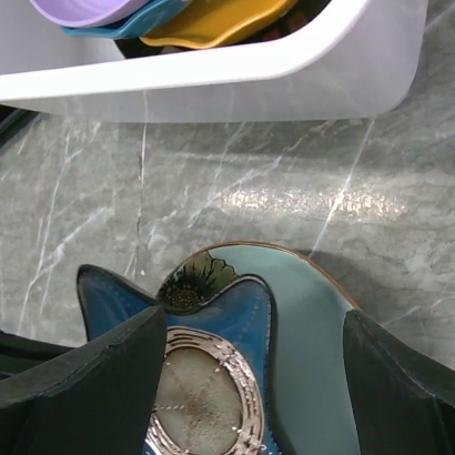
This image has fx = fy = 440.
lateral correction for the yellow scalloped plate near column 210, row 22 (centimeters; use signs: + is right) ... -3
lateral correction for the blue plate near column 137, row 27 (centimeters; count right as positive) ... -8
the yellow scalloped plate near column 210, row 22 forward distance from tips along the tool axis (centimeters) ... 22
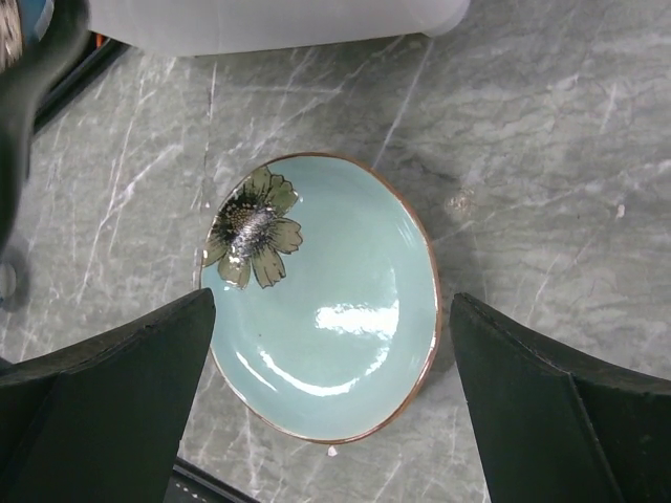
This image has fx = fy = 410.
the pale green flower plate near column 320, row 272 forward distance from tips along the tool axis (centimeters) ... 9
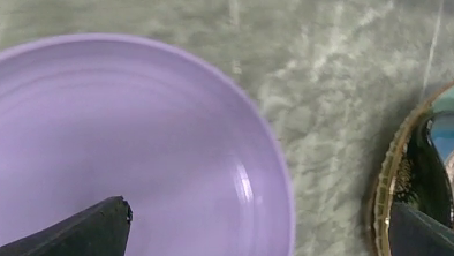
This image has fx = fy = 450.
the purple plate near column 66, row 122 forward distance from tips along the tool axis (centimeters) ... 7
